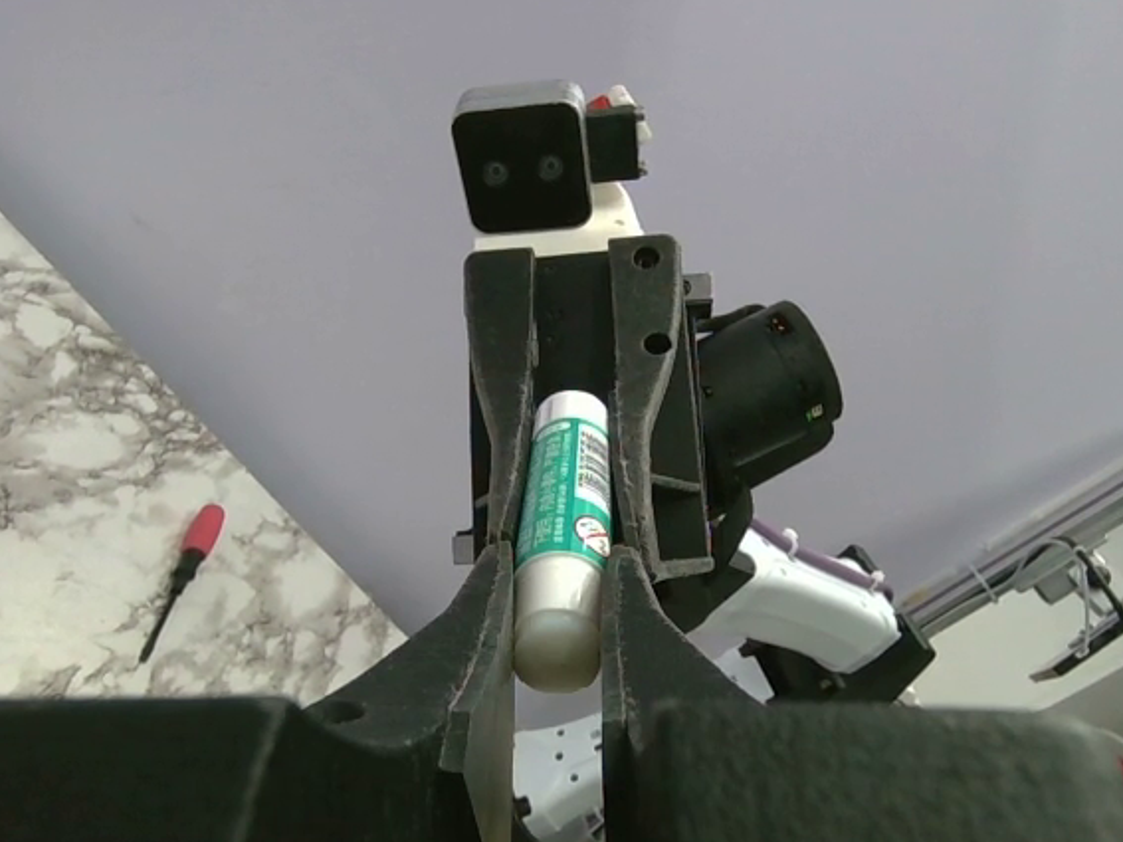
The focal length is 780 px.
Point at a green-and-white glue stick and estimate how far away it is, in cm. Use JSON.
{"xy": [561, 537], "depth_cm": 14.7}
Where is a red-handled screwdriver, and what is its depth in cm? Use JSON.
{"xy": [179, 577], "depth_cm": 59.8}
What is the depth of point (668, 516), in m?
0.219
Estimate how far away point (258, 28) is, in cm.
65.9
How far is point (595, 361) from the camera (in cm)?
23.2
